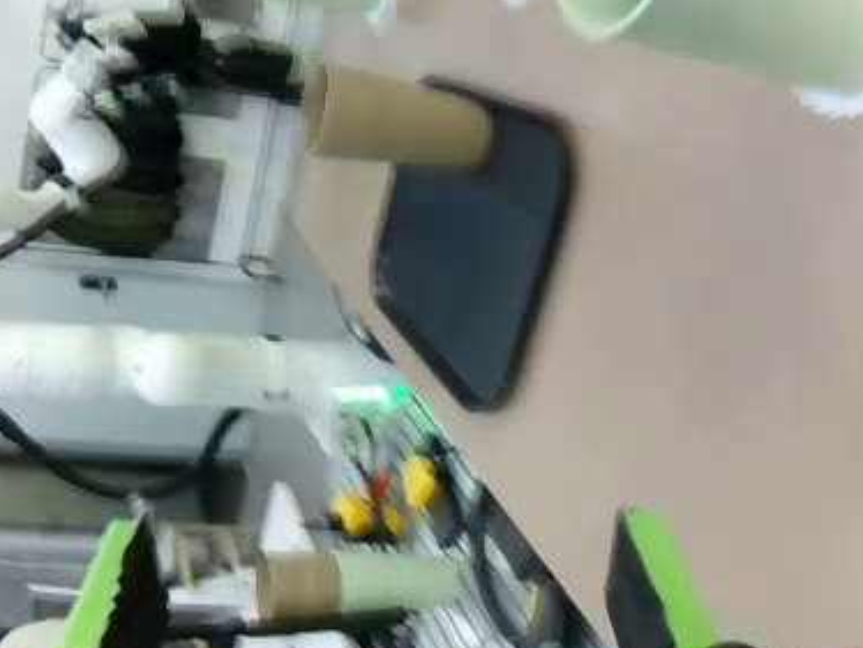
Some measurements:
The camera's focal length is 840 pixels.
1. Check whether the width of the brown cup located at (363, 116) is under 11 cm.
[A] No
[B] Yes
[B]
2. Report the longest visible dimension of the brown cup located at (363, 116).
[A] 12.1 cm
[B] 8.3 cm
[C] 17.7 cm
[C]
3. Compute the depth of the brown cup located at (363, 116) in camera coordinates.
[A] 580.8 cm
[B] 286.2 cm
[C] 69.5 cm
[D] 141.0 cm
[C]
